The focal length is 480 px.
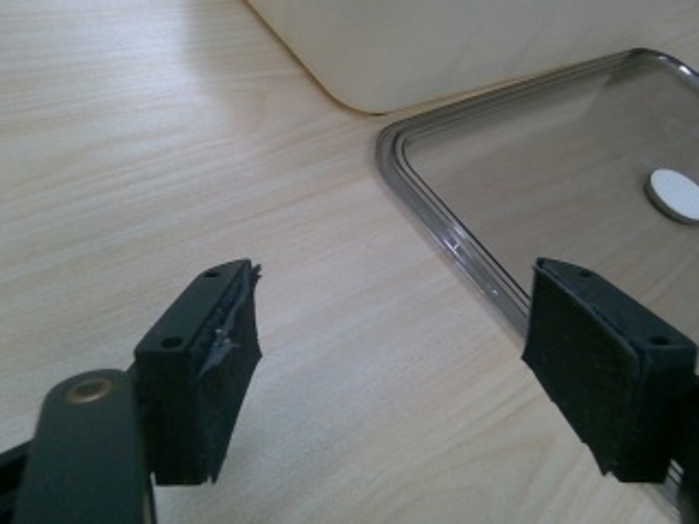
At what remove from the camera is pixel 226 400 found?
3.18 inches

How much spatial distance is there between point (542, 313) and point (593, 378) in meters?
0.018

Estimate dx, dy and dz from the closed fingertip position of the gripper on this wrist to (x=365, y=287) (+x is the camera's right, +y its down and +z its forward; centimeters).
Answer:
(-0.3, 0.2, 6.2)

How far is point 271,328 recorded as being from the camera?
0.157m

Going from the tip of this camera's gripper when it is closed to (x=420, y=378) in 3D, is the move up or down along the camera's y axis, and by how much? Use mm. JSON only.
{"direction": "down", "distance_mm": 32}

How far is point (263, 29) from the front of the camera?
248 mm

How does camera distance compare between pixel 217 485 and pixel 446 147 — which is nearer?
pixel 217 485

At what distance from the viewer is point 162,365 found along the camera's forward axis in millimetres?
67

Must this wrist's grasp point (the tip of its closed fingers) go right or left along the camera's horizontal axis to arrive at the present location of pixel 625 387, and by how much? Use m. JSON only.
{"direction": "right", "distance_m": 0.031}

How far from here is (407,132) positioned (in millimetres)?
231

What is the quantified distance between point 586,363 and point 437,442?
0.271 feet

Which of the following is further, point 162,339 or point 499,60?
point 499,60

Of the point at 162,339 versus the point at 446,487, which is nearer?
the point at 162,339

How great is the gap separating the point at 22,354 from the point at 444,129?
0.659 feet

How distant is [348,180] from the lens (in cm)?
20.4

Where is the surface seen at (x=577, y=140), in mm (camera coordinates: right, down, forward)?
(130, -69, 270)

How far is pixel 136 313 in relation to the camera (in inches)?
5.83

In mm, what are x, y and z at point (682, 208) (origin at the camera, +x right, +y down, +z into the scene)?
(174, -28, 247)

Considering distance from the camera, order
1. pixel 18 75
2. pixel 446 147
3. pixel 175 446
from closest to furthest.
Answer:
pixel 175 446 → pixel 18 75 → pixel 446 147

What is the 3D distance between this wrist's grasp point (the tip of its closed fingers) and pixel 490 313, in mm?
85

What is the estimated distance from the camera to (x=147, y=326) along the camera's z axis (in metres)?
0.147

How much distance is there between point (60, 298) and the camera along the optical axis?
0.144 meters

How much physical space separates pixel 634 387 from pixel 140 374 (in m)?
0.071

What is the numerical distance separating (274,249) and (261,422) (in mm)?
62

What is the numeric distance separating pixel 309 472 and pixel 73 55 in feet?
0.644

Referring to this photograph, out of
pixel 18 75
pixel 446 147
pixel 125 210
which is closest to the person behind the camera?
pixel 125 210

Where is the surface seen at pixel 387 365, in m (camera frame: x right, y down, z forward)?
(0.013, 0.035, 0.160)
